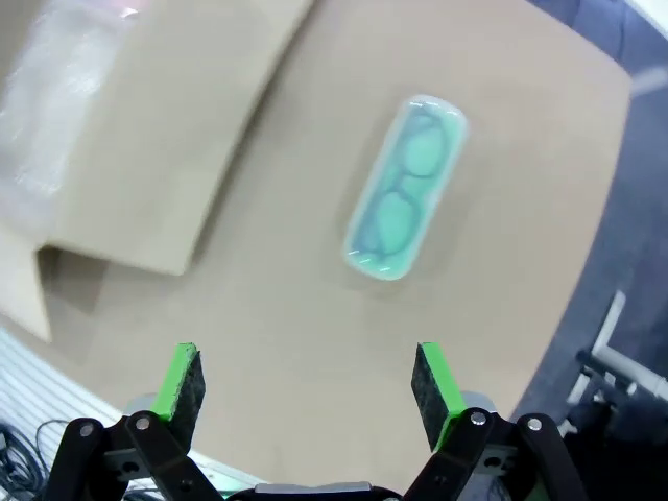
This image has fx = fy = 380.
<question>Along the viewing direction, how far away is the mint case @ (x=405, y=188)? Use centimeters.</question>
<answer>Somewhere near 31.8 cm.</answer>
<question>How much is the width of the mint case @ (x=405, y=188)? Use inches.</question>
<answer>Roughly 2.6 in.</answer>
